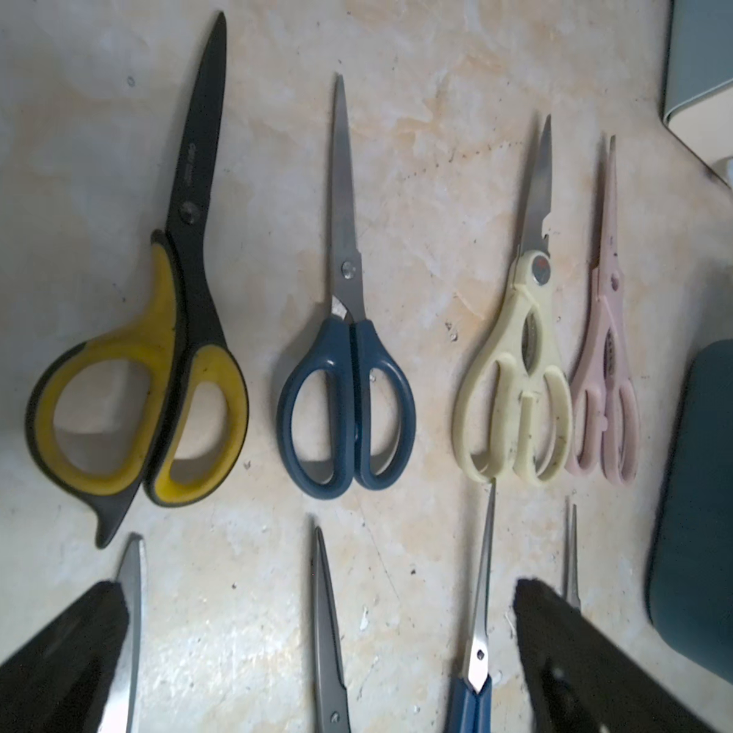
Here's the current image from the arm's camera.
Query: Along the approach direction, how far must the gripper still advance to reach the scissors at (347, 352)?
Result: 9.4 centimeters.
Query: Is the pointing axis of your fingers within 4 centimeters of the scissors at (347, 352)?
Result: Yes.
